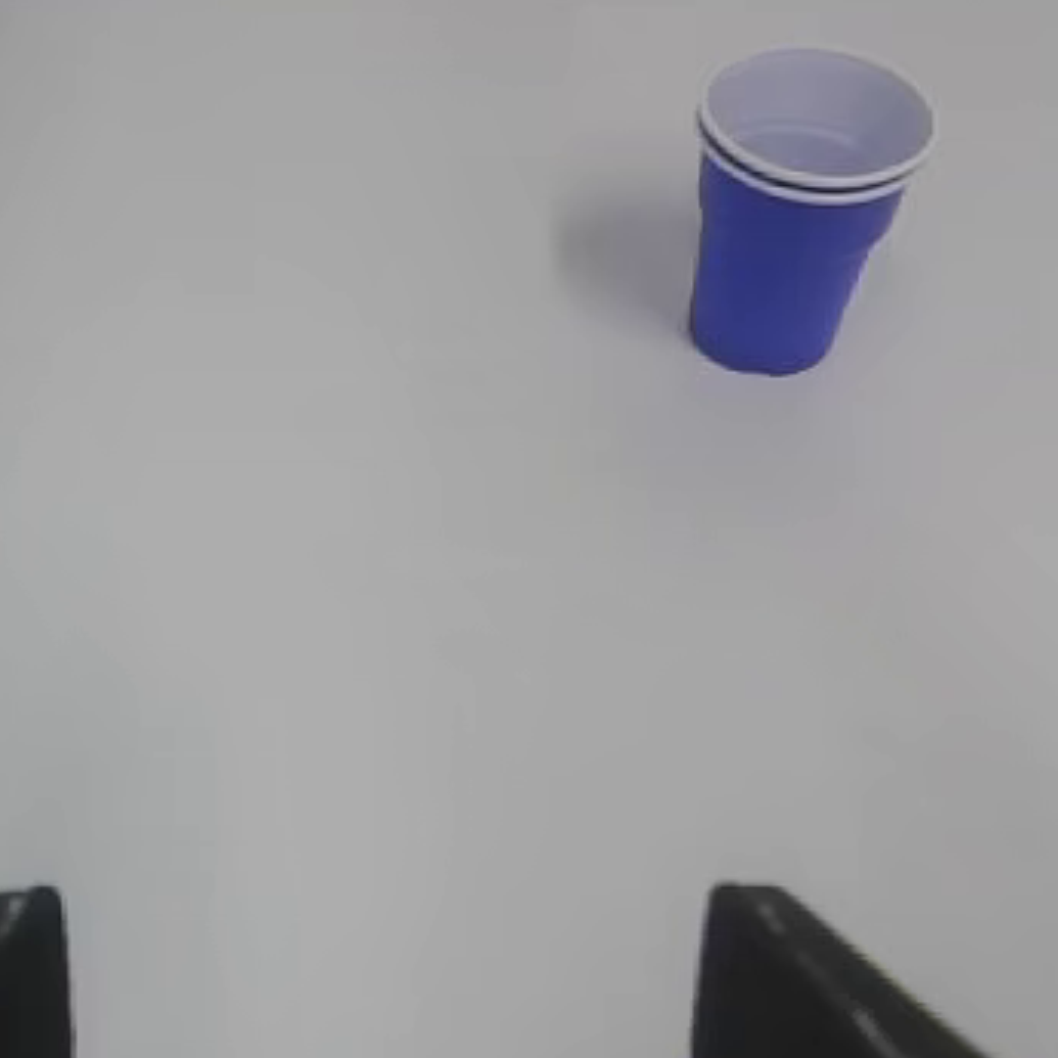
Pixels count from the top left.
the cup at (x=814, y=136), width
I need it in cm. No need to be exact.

6

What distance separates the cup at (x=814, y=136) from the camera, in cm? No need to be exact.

49

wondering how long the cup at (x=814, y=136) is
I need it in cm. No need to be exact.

10

